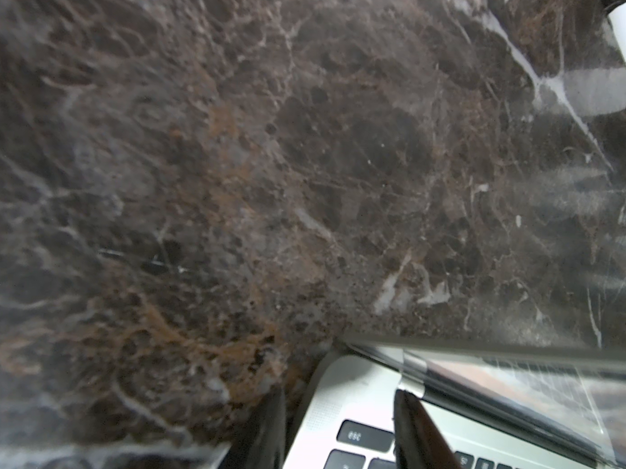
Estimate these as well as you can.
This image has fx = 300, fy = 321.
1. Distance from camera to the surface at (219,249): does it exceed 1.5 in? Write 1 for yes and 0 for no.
1
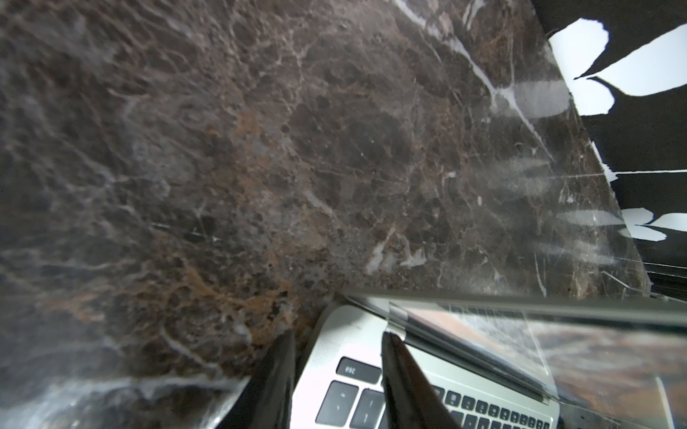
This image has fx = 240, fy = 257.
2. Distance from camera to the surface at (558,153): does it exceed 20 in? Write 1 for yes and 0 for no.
0
